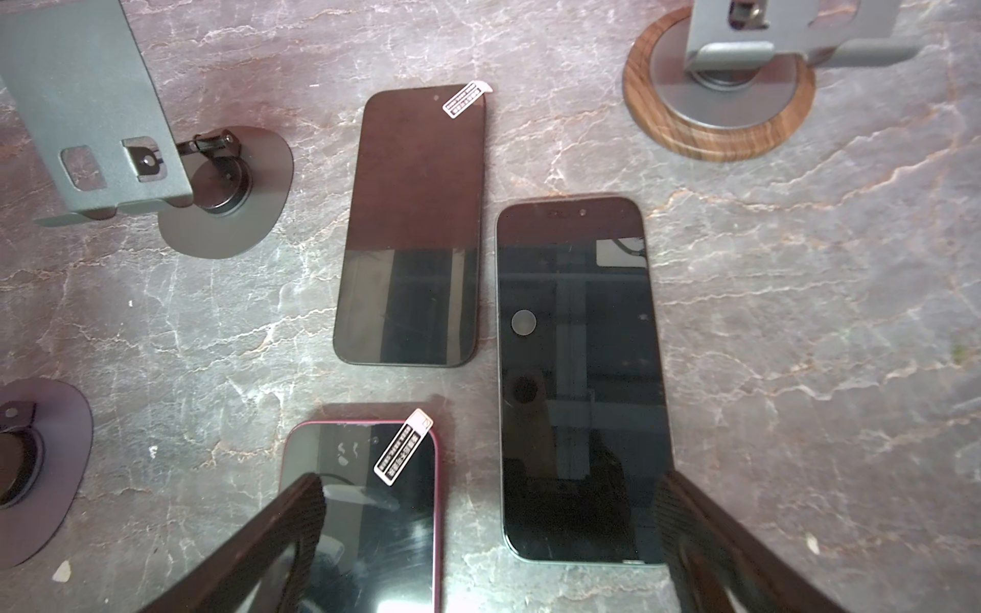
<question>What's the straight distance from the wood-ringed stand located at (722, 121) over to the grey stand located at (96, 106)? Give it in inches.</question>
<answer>11.0</answer>
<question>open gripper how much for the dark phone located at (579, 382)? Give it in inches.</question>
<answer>2.7</answer>
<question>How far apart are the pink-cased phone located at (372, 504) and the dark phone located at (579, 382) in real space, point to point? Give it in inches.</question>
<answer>3.9</answer>
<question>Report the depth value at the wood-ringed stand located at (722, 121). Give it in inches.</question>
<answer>6.8</answer>
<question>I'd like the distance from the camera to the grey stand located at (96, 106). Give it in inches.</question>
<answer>5.5</answer>
